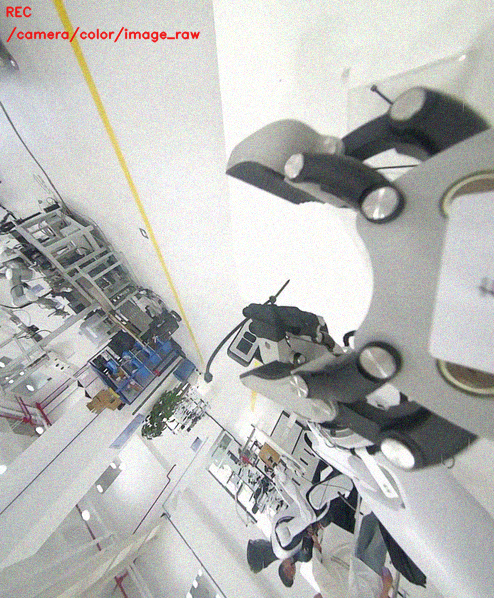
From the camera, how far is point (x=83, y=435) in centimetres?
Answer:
Maybe 430 cm.
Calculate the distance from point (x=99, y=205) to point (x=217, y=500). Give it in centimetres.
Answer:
Looks like 697 cm.
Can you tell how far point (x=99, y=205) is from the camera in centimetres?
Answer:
It's roughly 274 cm from the lens.
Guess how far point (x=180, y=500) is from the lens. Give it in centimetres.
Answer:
Point (x=180, y=500) sits about 524 cm away.
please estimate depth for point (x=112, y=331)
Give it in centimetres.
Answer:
402 cm.
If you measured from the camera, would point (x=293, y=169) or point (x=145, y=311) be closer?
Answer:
Point (x=293, y=169).
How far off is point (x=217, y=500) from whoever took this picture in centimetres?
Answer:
Maybe 512 cm.
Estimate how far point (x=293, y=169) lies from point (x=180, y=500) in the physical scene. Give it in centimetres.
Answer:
I get 771 cm.
